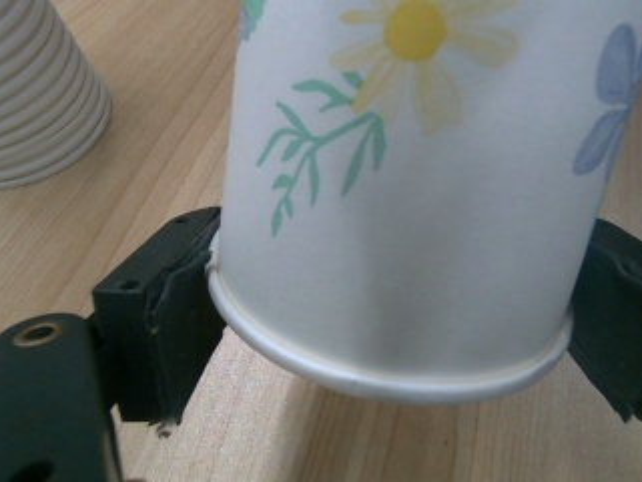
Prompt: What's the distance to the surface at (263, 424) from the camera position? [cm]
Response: ~13.1 cm.

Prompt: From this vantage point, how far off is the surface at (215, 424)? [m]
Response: ~0.133 m.

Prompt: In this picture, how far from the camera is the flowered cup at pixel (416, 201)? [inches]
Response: ~2.2 in.

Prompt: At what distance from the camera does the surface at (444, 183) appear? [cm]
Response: ~5.5 cm.

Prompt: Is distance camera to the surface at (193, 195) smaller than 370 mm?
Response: Yes.

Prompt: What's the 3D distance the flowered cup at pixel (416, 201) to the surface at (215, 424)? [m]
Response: ~0.107 m.

